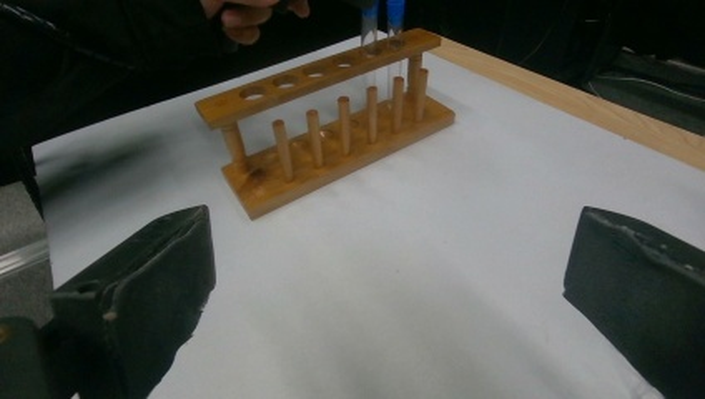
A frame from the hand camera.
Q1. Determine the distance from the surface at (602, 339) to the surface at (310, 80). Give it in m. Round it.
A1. 0.28 m

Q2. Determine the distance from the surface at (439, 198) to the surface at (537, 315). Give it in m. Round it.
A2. 0.12 m

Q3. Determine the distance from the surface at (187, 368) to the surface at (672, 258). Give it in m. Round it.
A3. 0.25 m

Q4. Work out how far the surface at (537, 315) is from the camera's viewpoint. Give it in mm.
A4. 237 mm

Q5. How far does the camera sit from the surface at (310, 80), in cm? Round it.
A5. 31 cm

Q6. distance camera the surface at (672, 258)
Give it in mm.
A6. 64 mm

